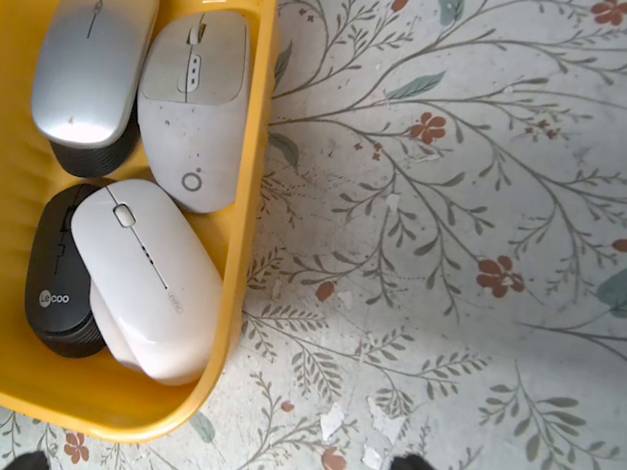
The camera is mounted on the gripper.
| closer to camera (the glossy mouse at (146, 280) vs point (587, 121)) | the glossy mouse at (146, 280) |
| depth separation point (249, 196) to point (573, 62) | 6.4 centimetres |
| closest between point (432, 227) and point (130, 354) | point (130, 354) |
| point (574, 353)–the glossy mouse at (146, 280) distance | 19.9 centimetres |
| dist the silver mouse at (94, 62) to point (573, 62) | 24.1 centimetres |
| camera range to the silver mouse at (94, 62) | 19.7 centimetres |
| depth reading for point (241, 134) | 20.7 centimetres |
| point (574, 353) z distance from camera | 21.2 centimetres |
